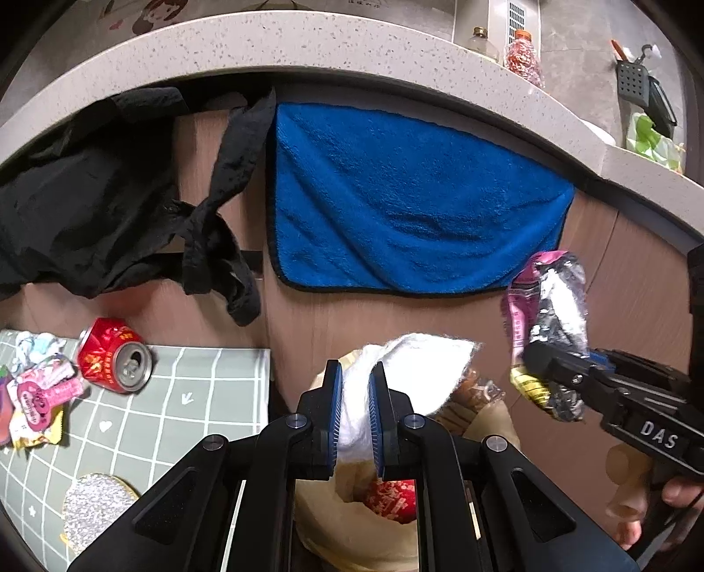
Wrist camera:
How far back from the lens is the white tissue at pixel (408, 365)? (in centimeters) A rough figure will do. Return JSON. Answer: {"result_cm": 13}
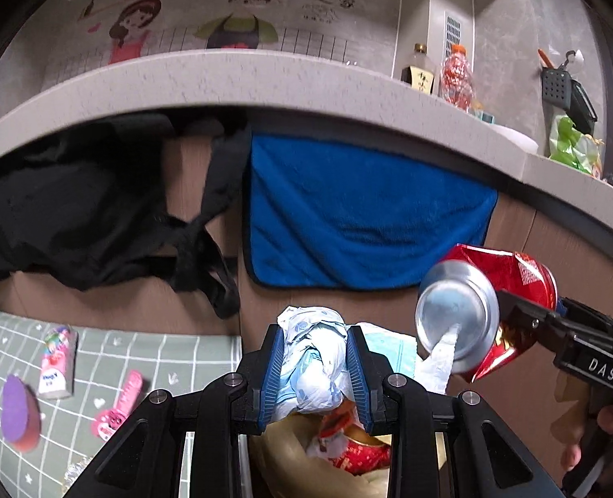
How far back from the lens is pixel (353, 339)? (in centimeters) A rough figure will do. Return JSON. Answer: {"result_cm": 10}
